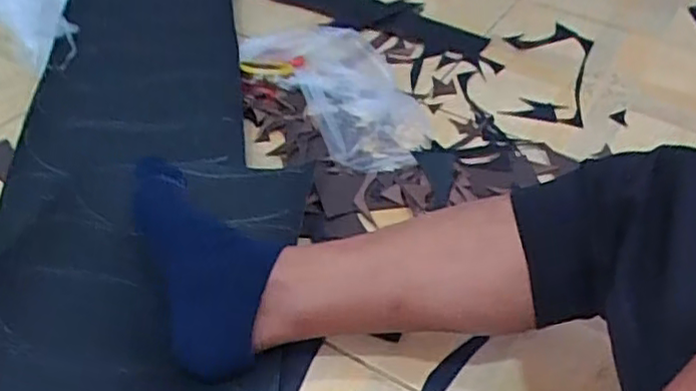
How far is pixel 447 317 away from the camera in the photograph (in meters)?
0.522

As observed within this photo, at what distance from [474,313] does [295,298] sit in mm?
144

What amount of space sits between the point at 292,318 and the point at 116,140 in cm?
35.9

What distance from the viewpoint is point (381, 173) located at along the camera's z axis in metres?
0.744

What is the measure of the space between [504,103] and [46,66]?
2.032 ft

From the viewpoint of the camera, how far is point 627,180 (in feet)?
1.648

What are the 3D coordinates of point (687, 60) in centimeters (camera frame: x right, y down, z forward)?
(51.0, -20.3, 97.5)

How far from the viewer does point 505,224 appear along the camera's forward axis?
0.521 metres

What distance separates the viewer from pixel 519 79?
2.991 ft

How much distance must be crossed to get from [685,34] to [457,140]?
1.594ft

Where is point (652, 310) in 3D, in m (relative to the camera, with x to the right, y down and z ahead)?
(0.229, 0.086, 0.488)

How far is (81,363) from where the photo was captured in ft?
1.671

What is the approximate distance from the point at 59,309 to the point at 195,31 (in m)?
0.519

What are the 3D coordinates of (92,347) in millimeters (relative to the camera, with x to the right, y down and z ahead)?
(-207, 123, 526)

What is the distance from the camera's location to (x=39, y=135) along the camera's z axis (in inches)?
30.44

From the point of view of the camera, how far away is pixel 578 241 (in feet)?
1.640

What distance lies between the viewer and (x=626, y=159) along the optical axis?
52.5 cm

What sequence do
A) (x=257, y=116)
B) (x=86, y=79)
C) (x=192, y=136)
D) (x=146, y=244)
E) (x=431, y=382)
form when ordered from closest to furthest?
(x=431, y=382), (x=146, y=244), (x=192, y=136), (x=257, y=116), (x=86, y=79)

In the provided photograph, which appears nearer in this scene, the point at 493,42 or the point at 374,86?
the point at 374,86

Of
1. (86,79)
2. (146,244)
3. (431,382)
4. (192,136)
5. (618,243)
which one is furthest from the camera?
(86,79)

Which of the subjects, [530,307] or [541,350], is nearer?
[530,307]

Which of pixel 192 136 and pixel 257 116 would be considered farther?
pixel 257 116

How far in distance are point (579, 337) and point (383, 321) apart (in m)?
0.184
